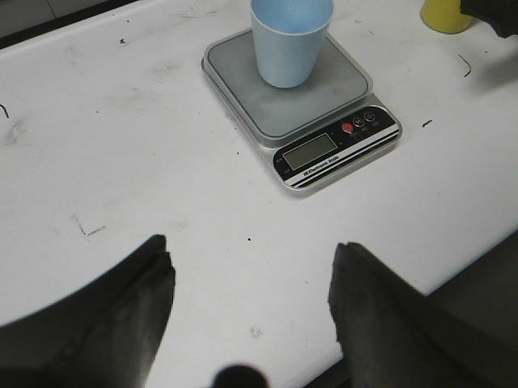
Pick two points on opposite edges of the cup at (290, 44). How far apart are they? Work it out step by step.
Actual span ≈ 6.3 cm
Opposite edges: (254, 44), (321, 44)
Span in the image = 321 − 254 = 67 px
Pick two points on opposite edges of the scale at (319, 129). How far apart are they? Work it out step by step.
Actual span ≈ 14.6 cm
Opposite edges: (247, 133), (353, 61)
Span in the image = √((353 − 247)² + (133 − 61)²) = 128 px
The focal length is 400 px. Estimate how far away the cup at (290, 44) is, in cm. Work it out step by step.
Depth = focal length × actual span ÷ span in the image = 400 × 6.3 ÷ 67 = 37.6 cm
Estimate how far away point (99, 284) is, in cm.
8.6
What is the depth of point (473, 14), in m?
0.405
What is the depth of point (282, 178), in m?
0.384
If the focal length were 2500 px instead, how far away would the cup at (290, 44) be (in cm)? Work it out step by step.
Depth = focal length × actual span ÷ span in the image = 2500 × 6.3 ÷ 67 = 235.1 cm
